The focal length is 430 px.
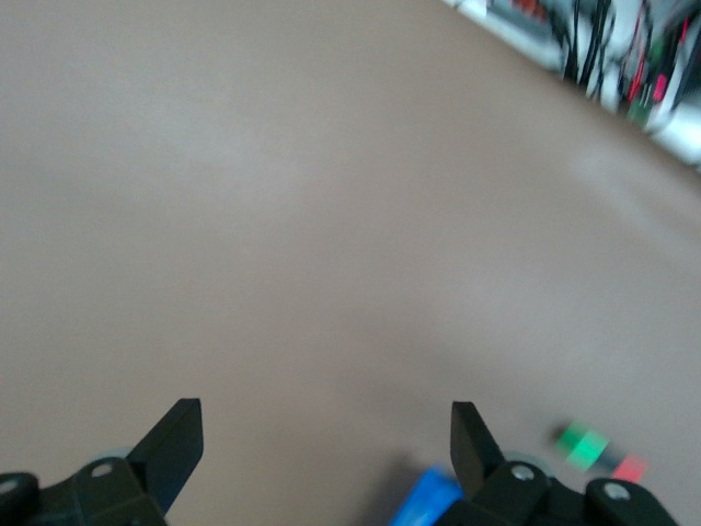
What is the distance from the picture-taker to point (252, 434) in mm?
581

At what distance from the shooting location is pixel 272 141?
0.556 metres

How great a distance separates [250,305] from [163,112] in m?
0.274

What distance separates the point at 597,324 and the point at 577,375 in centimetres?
7.8

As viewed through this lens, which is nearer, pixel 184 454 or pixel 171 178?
pixel 184 454

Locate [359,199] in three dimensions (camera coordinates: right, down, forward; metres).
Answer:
(0.008, -0.091, 0.569)

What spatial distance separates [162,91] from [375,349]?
43.9cm

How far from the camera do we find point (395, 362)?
0.589 m

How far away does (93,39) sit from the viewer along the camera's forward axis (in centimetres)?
53.2

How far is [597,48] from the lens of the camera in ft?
1.756

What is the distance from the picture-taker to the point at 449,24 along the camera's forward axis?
0.546 metres

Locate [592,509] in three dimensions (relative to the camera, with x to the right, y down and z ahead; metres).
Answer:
(0.054, 0.055, 0.096)

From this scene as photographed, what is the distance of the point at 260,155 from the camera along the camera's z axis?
1.826 feet

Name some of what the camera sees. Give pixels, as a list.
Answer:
- blue bin (428, 502)
- red cube (628, 471)
- green cube (582, 444)

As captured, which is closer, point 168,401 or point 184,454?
point 184,454

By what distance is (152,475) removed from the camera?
0.385ft

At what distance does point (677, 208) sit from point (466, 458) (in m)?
0.636
